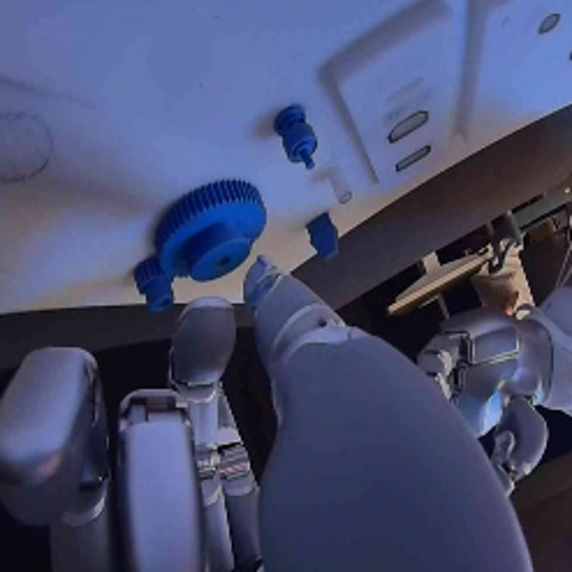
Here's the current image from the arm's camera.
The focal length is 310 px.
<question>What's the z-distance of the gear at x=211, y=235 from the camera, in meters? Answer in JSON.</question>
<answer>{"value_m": 0.149}</answer>
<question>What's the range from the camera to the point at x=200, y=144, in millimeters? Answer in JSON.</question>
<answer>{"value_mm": 118}</answer>
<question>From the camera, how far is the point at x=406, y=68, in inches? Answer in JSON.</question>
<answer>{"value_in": 4.6}</answer>
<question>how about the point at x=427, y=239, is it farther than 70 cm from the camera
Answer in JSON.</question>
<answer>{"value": false}</answer>
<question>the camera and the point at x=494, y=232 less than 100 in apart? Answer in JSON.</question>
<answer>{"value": true}</answer>
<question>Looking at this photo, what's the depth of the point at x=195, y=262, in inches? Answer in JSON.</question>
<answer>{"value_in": 6.0}</answer>
